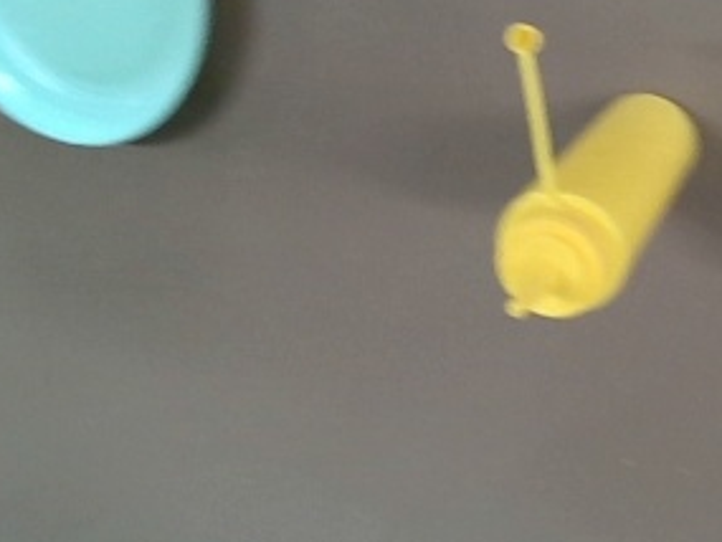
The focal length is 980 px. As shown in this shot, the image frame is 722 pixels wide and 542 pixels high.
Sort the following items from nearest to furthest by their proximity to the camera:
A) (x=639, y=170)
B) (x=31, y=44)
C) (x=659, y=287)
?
(x=639, y=170) < (x=659, y=287) < (x=31, y=44)

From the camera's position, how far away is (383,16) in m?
0.49

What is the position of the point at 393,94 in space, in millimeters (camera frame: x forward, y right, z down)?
(507, 18, -91)

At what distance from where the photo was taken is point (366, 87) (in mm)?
513

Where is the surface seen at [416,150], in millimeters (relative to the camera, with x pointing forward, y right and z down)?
(513, 30, -63)

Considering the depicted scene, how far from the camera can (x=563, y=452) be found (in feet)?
1.79

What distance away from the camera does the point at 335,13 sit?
50.4 cm

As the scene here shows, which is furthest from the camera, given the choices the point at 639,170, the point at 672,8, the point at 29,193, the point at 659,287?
the point at 29,193

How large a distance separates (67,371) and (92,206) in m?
0.14

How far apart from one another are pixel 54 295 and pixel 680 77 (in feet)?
1.48

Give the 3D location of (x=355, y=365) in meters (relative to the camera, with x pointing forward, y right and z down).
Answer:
(0.595, -0.001, 0.057)

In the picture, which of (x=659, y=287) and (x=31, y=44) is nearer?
(x=659, y=287)

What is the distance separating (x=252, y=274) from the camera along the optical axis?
23.79 inches

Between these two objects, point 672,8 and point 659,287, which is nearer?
point 672,8

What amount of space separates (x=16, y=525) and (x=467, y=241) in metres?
0.50

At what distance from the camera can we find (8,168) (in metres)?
0.67

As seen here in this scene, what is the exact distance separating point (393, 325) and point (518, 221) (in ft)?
0.78

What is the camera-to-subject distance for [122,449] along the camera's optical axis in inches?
28.80

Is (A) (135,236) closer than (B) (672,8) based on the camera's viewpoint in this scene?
No

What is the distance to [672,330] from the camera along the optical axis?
0.48 meters

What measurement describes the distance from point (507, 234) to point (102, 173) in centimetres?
36.0

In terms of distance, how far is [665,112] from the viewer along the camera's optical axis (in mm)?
420

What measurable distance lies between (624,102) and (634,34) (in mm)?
33
